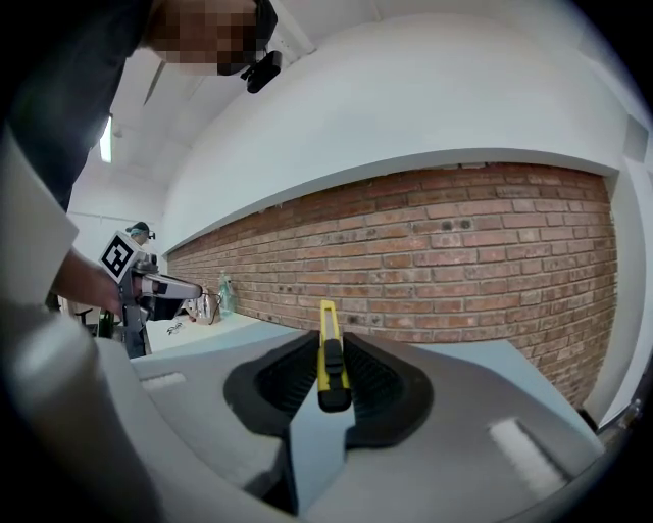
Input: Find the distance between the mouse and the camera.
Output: I don't see any mouse in this image.
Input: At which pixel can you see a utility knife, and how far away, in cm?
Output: 329,358, 9.7 centimeters
